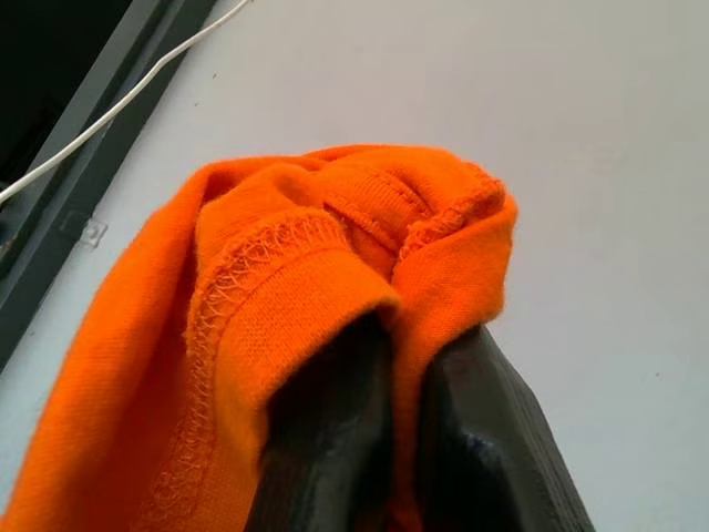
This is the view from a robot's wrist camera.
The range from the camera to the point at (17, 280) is 24 in.
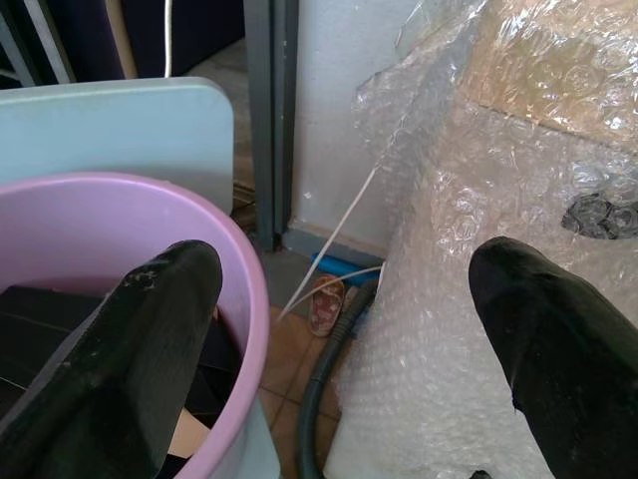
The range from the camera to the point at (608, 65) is 5 in.
